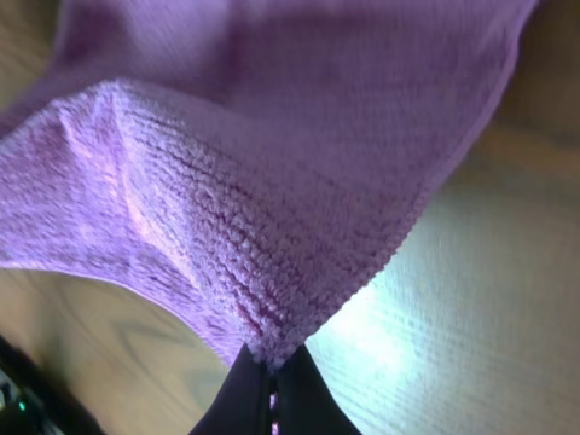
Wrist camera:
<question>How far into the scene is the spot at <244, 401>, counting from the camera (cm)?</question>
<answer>6.1</answer>
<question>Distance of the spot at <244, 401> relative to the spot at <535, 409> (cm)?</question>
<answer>18.5</answer>
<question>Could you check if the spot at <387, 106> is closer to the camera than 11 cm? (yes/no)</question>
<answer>No.</answer>
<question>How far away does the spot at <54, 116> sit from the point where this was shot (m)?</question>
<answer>0.198</answer>
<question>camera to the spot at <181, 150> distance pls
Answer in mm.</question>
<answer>138</answer>
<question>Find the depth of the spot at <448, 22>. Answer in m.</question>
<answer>0.168</answer>
